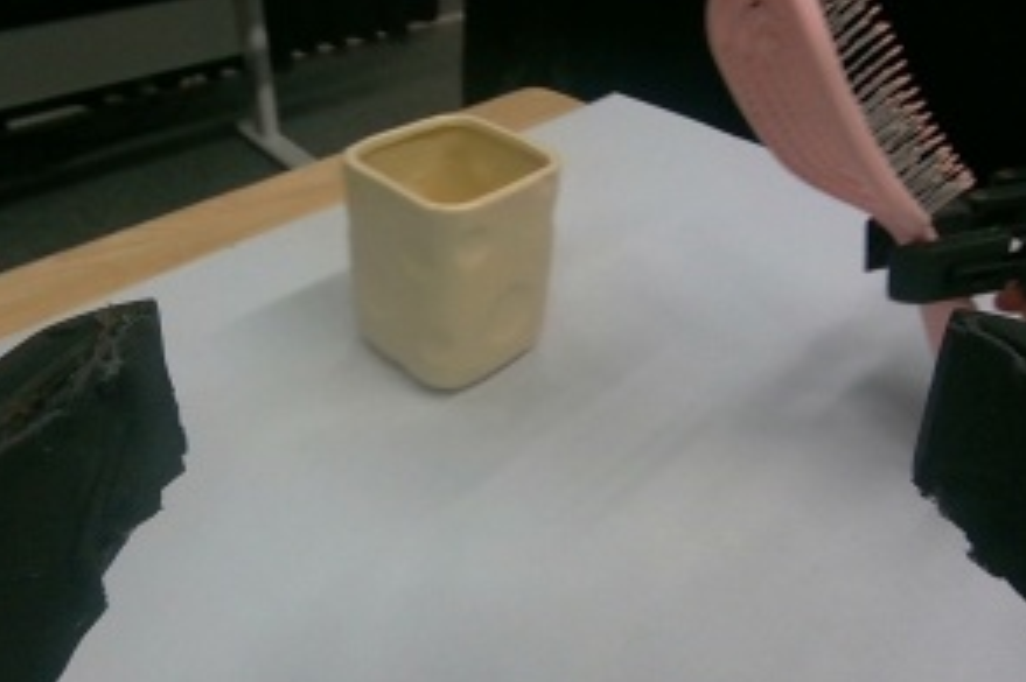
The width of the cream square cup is 9.6 cm.
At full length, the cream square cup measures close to 13.8 cm.
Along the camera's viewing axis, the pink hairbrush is 23.5 cm out.
